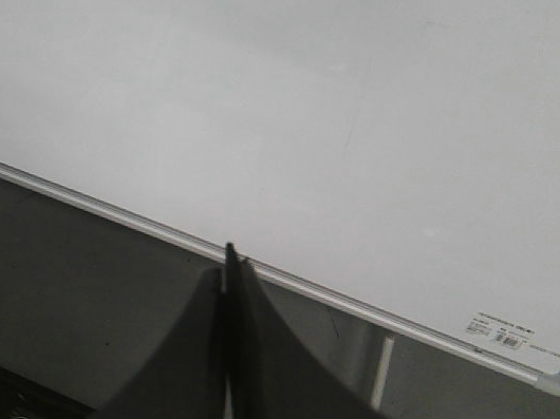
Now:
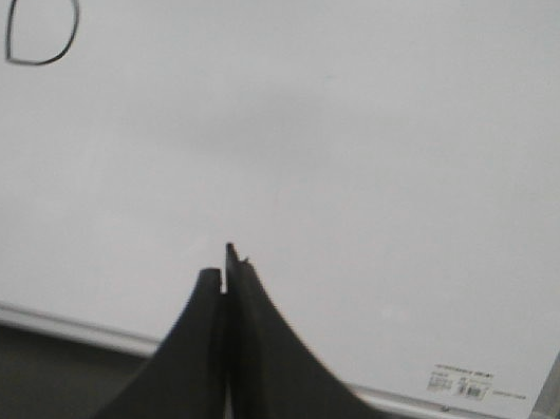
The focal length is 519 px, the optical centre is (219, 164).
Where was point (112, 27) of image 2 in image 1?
out of view
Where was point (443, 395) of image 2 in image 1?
[479, 338]
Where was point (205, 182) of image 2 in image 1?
[276, 112]
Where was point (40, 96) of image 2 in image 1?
[119, 6]
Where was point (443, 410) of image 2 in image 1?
[476, 350]
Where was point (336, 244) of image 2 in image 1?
[401, 190]
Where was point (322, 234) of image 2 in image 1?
[389, 179]
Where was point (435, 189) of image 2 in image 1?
[520, 151]
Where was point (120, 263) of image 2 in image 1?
[184, 177]
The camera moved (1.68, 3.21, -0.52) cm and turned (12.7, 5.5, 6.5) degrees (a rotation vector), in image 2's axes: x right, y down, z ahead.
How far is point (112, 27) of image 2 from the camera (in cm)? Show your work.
Same point in image 1: out of view, so can't triangulate
Depth: about 37.1 cm
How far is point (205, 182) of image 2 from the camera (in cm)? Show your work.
Same point in image 1: (276, 112)
Lens distortion: small
Corrected for the turn = (276, 112) rotated by (-12.7, -5.5, -6.5) degrees = (226, 224)
Shift in y = 224 - 182 = 42 px
Pixels from centre = 224 - 164 = 60 px
Depth = (focal length * move down - pixels from centre * move ahead) / shift = (519 * 3.21 - 60 * (-0.52)) / 42 = (1665.99 - (-31.2)) / 42 = 1697.19 / 42 = 40.4 cm
